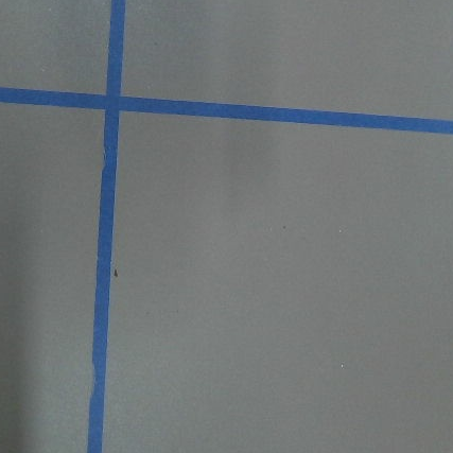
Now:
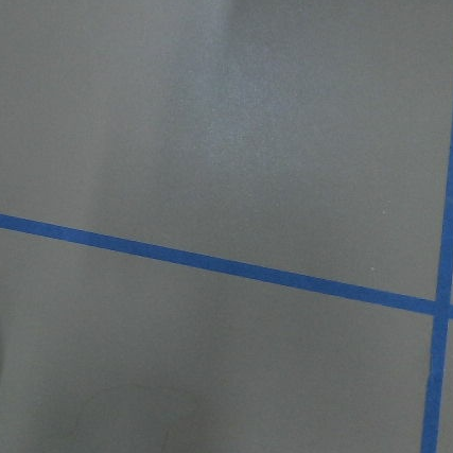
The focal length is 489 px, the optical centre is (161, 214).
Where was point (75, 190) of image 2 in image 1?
out of view
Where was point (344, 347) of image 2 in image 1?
[19, 153]
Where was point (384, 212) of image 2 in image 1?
[48, 9]
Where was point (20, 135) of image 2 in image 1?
out of view
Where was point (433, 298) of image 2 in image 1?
[104, 92]
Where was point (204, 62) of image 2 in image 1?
out of view
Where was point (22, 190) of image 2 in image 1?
out of view
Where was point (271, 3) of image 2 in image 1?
out of view
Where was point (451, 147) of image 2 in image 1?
out of view
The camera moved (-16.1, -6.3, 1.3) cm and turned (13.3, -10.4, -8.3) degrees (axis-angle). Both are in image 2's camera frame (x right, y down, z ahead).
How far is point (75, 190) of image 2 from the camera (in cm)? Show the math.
In image 1: out of view, so can't triangulate
Depth ≈ 37.0 cm
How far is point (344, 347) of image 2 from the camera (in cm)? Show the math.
In image 1: (19, 153)
Lens distortion: small
Without the rotation = (19, 153) rotated by (-13.3, 10.4, 8.3) degrees = (114, 254)
Parallax in x = 114 − 344 = -230 px
Pixels from centre = 114 − 161 = -47 px
Depth = (focal length × move right − pixels from centre × move ahead) / parallax = (489 × (-16.1) − (-47) × 1.3) / (-230) = (-7872.9 − (-61.1)) / (-230) = -7811.8 / (-230) = 34.0 cm
